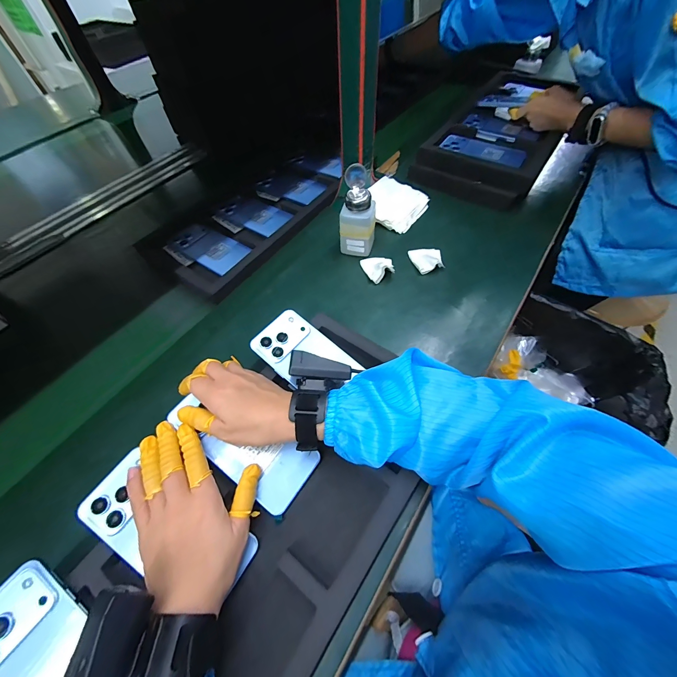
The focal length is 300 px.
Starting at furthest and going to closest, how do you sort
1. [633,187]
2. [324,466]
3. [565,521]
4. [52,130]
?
[52,130]
[633,187]
[324,466]
[565,521]

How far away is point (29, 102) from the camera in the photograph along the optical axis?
159.4 cm

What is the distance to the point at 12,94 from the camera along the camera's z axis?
150.9 centimetres

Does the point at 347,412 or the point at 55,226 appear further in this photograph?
the point at 55,226

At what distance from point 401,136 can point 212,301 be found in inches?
22.02

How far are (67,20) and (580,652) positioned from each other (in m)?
1.41

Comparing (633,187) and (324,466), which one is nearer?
(324,466)

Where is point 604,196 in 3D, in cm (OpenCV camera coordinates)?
(53.8, -28.6, 60.3)

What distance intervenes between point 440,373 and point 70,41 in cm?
122.8

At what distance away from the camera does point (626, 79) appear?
443 millimetres

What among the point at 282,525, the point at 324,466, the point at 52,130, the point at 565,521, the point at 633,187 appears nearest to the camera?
the point at 565,521

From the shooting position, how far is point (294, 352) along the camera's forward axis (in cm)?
33.8

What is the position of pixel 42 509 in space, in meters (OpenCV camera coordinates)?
(-0.311, 0.180, 0.314)

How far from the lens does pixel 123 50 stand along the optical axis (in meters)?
1.50

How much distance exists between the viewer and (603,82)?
474mm

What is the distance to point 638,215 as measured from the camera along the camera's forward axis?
544 mm

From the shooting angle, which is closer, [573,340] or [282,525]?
[282,525]

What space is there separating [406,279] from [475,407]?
0.879ft

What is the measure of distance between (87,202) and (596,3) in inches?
36.98

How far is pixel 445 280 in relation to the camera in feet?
1.60

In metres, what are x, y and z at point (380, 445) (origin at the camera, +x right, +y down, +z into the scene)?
(0.038, 0.096, 0.269)

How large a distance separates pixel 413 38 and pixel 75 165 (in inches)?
87.70

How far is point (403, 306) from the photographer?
1.510 ft
